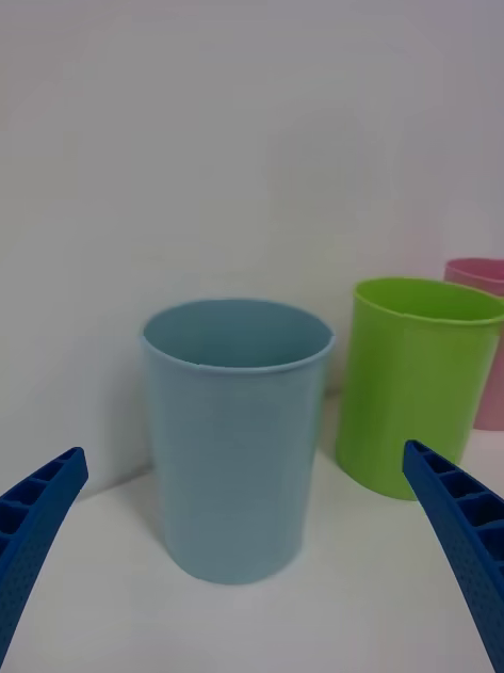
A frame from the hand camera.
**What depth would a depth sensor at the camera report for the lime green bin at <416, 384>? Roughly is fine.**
426 millimetres

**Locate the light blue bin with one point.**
<236, 437>

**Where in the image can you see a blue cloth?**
I can't tell, because I don't see any blue cloth.

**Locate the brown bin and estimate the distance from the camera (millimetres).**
I don't see any brown bin in this image.

